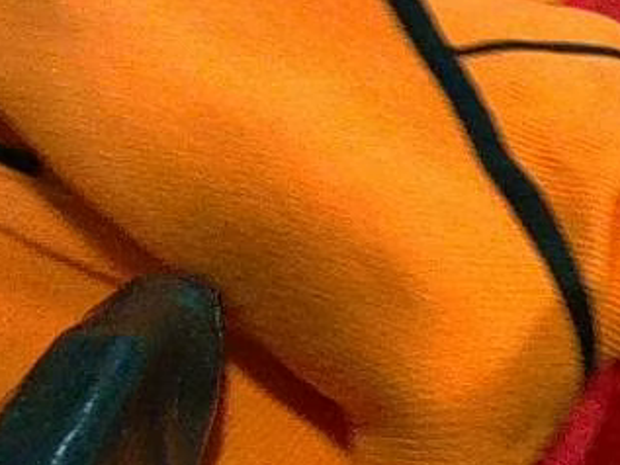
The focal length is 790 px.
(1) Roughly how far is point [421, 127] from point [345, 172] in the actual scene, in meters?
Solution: Close to 0.016 meters.
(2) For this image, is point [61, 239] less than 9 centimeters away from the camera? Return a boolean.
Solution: False
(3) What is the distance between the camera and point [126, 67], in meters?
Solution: Around 0.109 meters.
